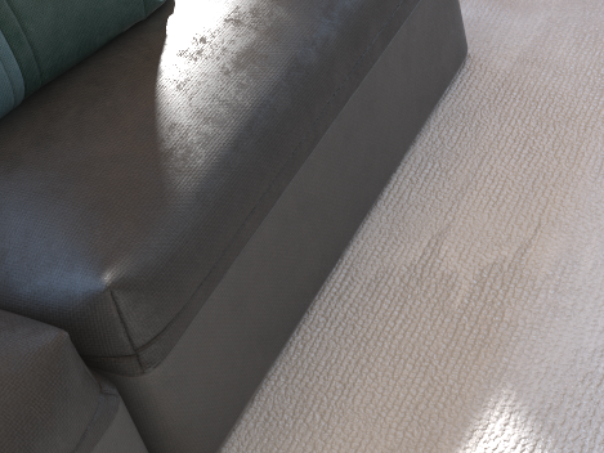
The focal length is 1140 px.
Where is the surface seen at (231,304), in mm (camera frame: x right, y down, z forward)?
(-92, 101, 1489)

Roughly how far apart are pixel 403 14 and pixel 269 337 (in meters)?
0.59

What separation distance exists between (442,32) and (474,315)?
0.58m

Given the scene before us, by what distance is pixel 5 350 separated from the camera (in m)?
1.24

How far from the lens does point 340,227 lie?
1734 millimetres

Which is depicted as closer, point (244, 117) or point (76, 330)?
point (76, 330)

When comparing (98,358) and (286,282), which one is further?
(286,282)

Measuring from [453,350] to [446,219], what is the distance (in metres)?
0.28

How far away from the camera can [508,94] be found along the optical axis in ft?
6.60

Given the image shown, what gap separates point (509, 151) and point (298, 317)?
50 cm

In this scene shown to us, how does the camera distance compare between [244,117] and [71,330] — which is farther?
[244,117]

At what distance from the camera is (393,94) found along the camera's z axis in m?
1.83

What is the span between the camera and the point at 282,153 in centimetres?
154

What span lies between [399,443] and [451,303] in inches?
10.1

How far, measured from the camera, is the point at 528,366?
153cm

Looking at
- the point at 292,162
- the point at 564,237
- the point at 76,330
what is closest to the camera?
the point at 76,330

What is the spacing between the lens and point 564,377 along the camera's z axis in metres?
1.51

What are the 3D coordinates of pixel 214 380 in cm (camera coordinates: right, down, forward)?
(-11, 20, 148)

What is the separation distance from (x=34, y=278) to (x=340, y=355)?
1.56 feet

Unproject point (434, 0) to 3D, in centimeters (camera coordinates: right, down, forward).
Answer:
(23, -38, 193)

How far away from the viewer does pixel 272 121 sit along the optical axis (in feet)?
5.02

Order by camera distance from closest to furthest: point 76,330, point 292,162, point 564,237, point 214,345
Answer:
point 76,330
point 214,345
point 292,162
point 564,237

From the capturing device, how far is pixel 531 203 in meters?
1.78
